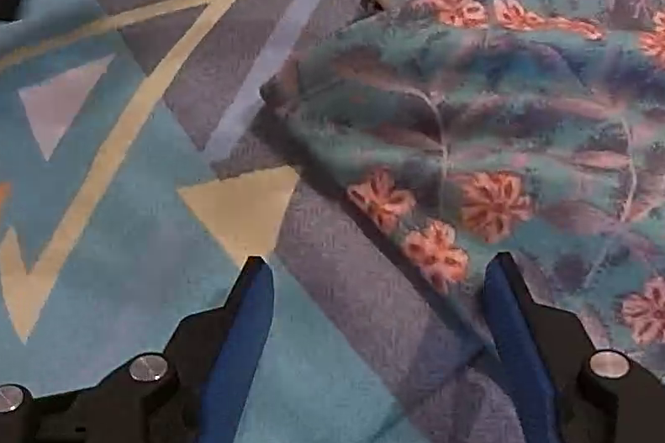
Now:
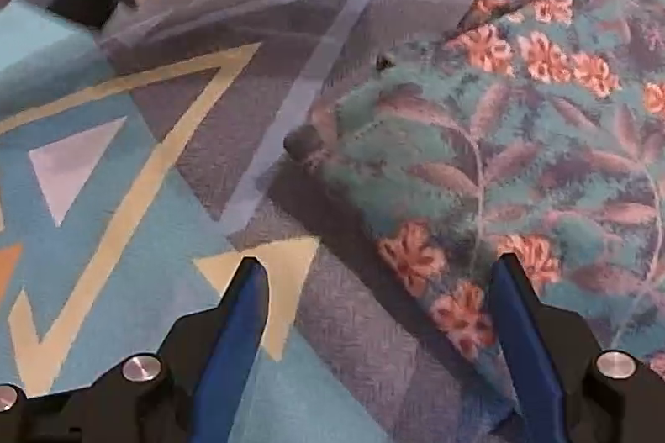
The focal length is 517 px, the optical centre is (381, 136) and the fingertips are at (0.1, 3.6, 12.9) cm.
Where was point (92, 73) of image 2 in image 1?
[82, 13]
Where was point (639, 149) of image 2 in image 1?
[612, 100]
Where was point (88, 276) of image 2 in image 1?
[75, 208]
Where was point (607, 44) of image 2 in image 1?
[588, 11]
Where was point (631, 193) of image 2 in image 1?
[604, 141]
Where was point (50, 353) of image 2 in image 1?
[38, 285]
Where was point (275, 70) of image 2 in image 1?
[262, 6]
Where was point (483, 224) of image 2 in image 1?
[448, 164]
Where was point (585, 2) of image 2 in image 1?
out of view
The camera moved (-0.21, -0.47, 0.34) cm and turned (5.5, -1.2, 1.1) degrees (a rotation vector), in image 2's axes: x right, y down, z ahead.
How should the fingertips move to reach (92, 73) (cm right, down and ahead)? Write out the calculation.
Match in image 1: (82, 13)
Lens distortion: too large to triangulate
Depth by eye ≈ 18.8 cm
Right of the camera ≈ -11.9 cm
Down from the camera ≈ -2.6 cm
From the fingertips = (right, down, depth) - fingertips = (-11.9, -2.6, 18.8) - (0.1, 3.6, 12.9) = (-12.0, -6.2, 5.9) cm
Between the fingers? no
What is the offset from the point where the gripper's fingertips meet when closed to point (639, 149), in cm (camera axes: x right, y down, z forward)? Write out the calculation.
Match in image 1: (612, 100)
Lens distortion: too large to triangulate
Depth by eye ≈ 14.7 cm
Right of the camera ≈ 8.0 cm
Down from the camera ≈ 0.4 cm
From the fingertips = (right, down, depth) - fingertips = (8.0, 0.4, 14.7) - (0.1, 3.6, 12.9) = (7.9, -3.2, 1.8) cm
Between the fingers? no
